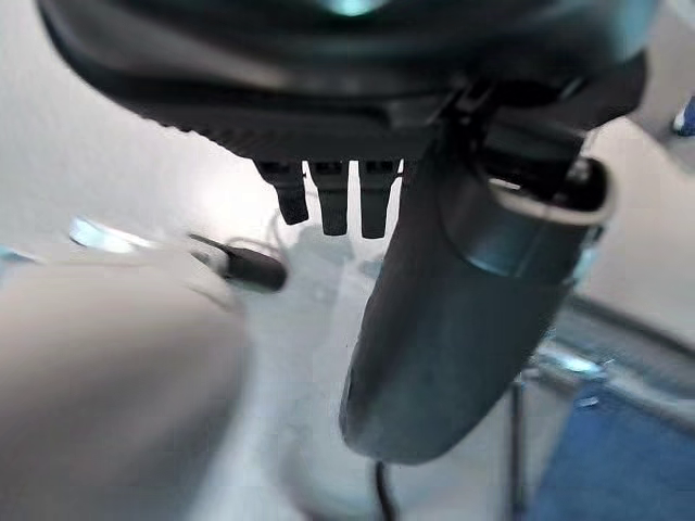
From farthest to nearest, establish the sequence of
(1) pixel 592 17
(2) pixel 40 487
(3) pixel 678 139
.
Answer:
(3) pixel 678 139 → (2) pixel 40 487 → (1) pixel 592 17

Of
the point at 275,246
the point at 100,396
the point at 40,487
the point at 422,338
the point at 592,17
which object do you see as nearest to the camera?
the point at 592,17

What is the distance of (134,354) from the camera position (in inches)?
6.34

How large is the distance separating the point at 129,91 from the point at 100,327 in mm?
157

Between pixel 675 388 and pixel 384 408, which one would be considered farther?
pixel 675 388

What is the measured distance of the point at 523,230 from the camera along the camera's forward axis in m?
0.044

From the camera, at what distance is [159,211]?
0.560 meters

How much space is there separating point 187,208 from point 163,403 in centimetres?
49.1

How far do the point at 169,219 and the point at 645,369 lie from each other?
25.43 inches

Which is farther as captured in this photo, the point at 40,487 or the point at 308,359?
the point at 308,359

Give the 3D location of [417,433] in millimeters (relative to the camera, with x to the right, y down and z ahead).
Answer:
(14, 44, 89)

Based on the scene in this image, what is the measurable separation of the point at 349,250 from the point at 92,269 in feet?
1.394

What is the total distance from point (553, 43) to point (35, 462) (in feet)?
0.627

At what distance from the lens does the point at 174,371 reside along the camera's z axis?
172 mm

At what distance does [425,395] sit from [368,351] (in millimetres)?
17

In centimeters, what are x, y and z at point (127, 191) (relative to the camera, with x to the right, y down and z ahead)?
(-39.5, -13.5, 54.7)

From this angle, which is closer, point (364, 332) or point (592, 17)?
point (592, 17)

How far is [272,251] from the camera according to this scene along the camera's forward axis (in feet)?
1.788

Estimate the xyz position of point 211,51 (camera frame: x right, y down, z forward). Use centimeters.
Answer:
(-1.9, -2.8, 4.1)

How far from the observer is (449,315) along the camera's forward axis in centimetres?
5.7

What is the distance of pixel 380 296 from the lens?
7.6 centimetres

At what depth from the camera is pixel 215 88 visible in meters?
0.047

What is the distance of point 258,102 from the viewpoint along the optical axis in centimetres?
4.9
